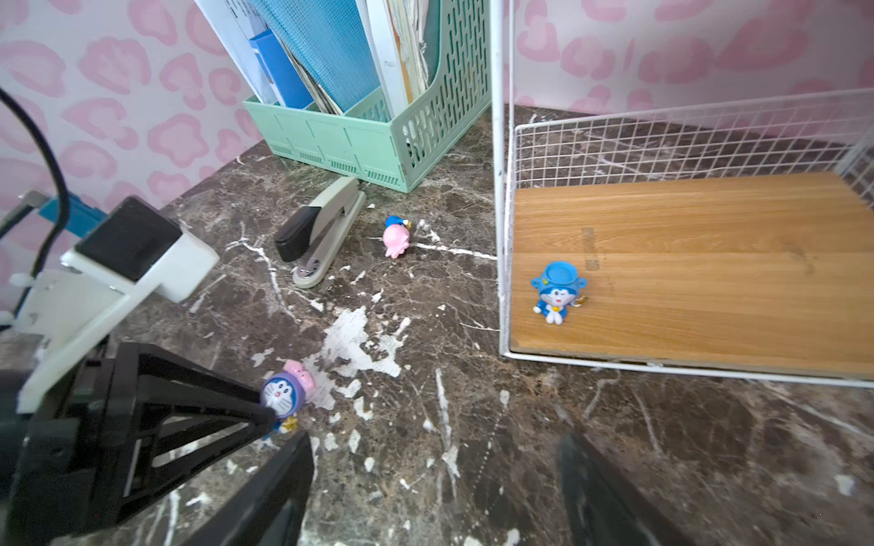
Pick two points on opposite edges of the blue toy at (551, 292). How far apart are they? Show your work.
Physical span ≈ 4.6 cm
Edges: (539, 313), (570, 263)
Span in the image = √((570 − 539)² + (313 − 263)²) = 59 px
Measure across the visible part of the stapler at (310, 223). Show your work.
Physical span ≈ 6.2 cm
Edges: (293, 214), (342, 240)
Span in the image = √((342 − 293)² + (240 − 214)²) = 55 px
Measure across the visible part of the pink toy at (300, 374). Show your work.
Physical span ≈ 2.7 cm
Edges: (287, 360), (313, 388)
Span in the image = √((313 − 287)² + (388 − 360)²) = 38 px
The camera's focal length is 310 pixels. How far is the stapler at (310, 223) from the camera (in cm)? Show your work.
Depth = focal length × physical span ÷ span in the image = 310 × 6.2 ÷ 55 = 34.9 cm
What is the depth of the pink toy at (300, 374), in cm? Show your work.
Depth = focal length × physical span ÷ span in the image = 310 × 2.7 ÷ 38 = 22.0 cm
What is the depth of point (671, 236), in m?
0.28
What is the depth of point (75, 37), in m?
0.43
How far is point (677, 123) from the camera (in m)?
0.40
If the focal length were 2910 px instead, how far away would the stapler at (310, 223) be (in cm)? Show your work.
Depth = focal length × physical span ÷ span in the image = 2910 × 6.2 ÷ 55 = 328.0 cm
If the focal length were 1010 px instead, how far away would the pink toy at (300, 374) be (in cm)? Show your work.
Depth = focal length × physical span ÷ span in the image = 1010 × 2.7 ÷ 38 = 71.8 cm
